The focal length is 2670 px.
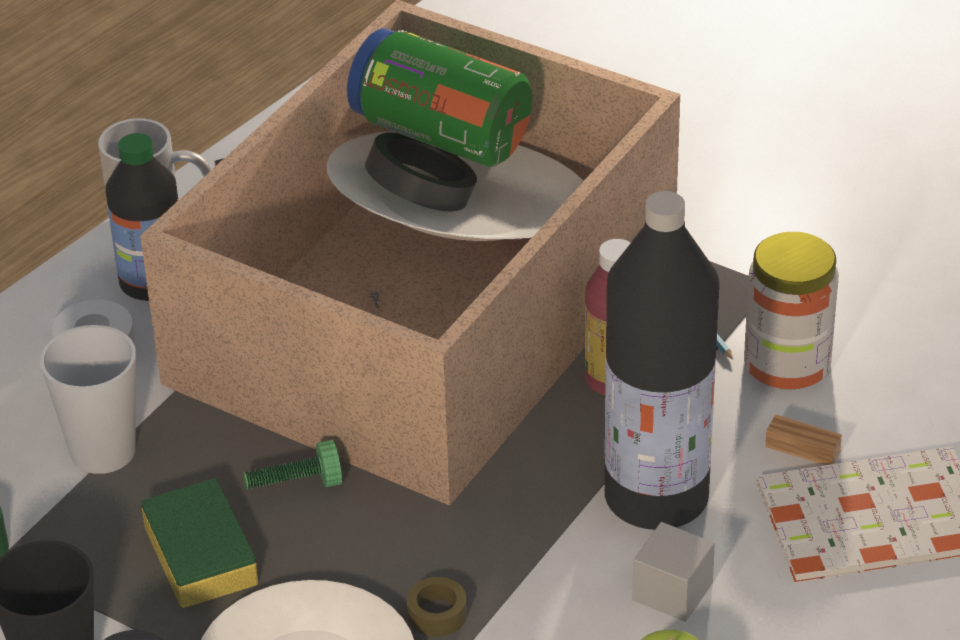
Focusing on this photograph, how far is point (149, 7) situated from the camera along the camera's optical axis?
4.204 metres

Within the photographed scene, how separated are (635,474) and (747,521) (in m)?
0.113

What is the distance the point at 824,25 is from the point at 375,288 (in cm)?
60.9

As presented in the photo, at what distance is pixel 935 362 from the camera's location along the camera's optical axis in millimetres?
2357

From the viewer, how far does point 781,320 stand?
2277 mm

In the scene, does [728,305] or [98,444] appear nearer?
[98,444]

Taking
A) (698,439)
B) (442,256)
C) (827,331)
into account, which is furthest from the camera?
(442,256)

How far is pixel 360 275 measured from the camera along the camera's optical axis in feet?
8.060

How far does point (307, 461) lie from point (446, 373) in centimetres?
17.4

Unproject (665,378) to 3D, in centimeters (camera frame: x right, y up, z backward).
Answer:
(14.6, -4.6, -209.6)

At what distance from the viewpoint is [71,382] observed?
2270 mm

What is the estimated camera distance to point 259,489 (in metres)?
2.254

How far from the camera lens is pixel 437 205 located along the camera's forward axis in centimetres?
235.1

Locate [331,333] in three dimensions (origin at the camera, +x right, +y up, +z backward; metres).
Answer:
(-0.121, -0.011, -2.183)

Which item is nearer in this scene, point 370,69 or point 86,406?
point 86,406

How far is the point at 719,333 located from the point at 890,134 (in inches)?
13.59

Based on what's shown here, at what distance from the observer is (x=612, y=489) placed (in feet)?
7.245
